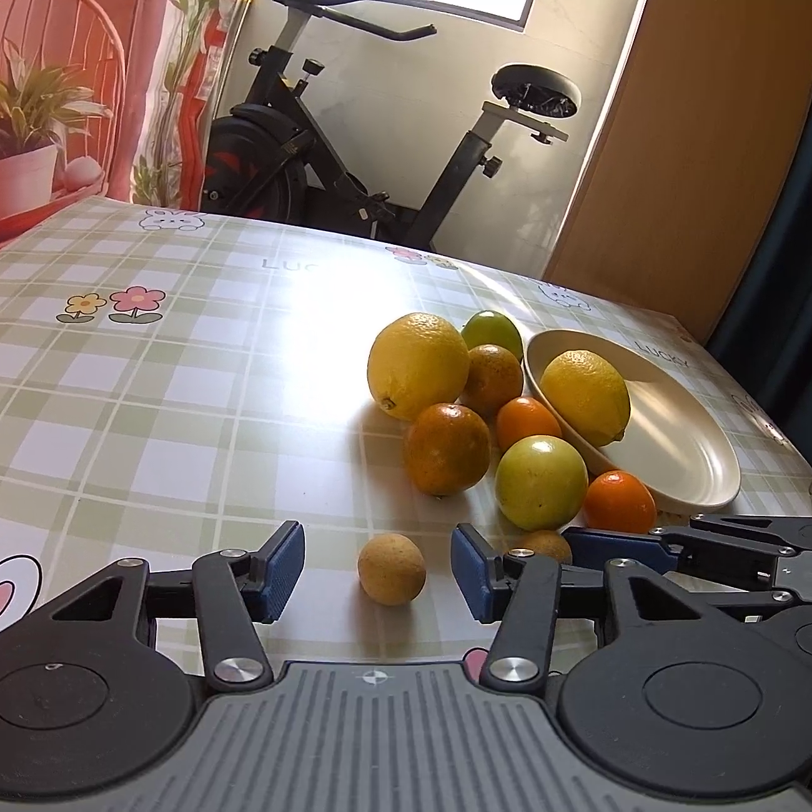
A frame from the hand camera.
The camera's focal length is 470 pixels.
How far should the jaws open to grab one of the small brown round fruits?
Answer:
About 2.5 centimetres.
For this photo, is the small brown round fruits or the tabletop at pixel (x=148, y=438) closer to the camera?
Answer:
The small brown round fruits.
